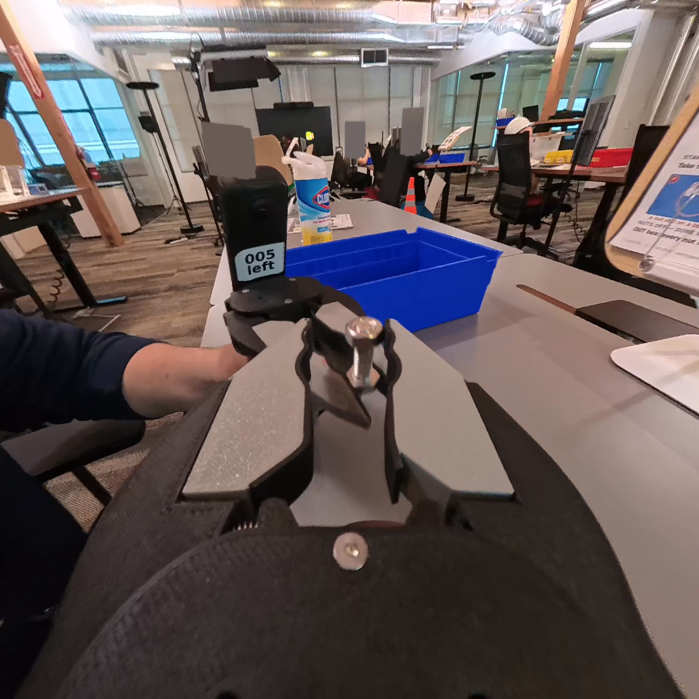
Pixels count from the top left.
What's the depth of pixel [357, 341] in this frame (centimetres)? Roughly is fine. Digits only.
13
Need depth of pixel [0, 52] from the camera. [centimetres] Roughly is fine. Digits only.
346
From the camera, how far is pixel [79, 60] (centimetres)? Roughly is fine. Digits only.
411
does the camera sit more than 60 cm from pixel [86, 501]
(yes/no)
Yes.
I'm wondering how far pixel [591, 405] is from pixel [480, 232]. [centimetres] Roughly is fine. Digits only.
410
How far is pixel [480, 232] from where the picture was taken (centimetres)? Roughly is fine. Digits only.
381
